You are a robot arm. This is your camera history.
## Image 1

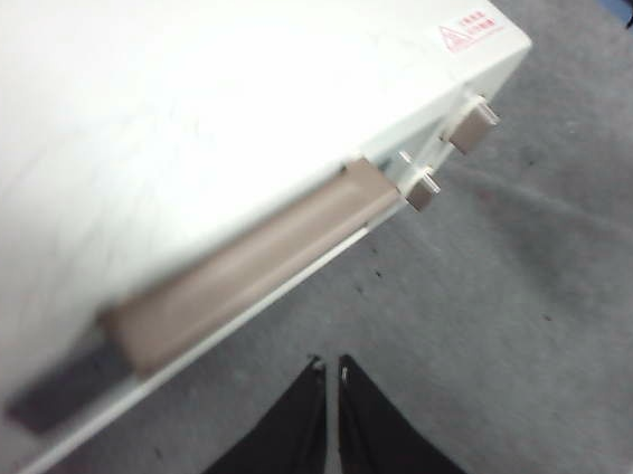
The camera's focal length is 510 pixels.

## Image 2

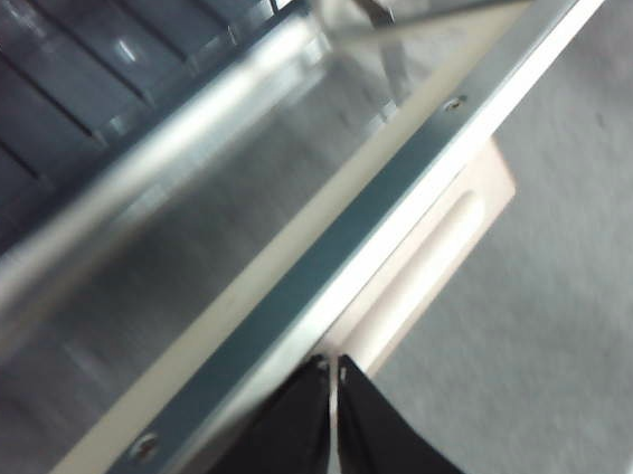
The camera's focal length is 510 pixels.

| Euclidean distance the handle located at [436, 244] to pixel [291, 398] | 5.9 centimetres. |
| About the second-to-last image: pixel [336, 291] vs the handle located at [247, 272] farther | Pixel [336, 291]. |
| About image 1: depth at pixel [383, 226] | 46.3 centimetres. |
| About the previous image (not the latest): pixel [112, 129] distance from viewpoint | 19.2 centimetres. |
